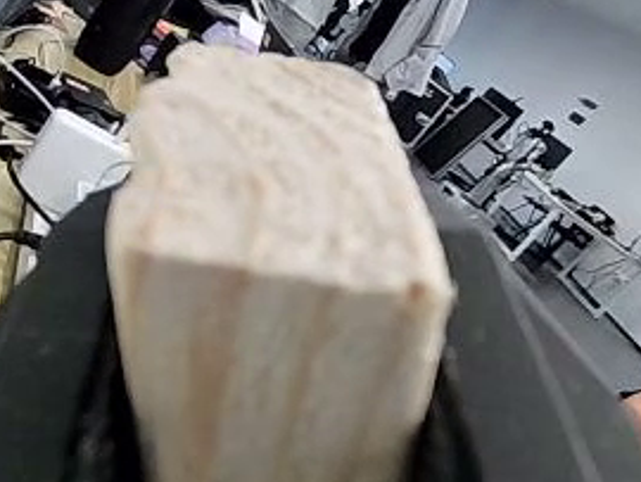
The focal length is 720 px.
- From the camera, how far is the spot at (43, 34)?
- Along the camera's viewing axis, the spot at (43, 34) is 103.4cm out.
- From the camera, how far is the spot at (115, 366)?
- Along the camera's viewing axis, the spot at (115, 366) is 6.2cm out.
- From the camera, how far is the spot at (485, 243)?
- Along the camera's viewing axis, the spot at (485, 243) is 7.5cm out.
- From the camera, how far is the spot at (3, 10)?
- Along the camera's viewing axis, the spot at (3, 10) is 95.0cm out.
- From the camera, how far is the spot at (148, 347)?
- Along the camera's viewing axis, the spot at (148, 347) is 6.0cm out.
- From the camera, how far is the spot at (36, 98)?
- Along the camera's viewing axis, the spot at (36, 98) is 74.9cm out.
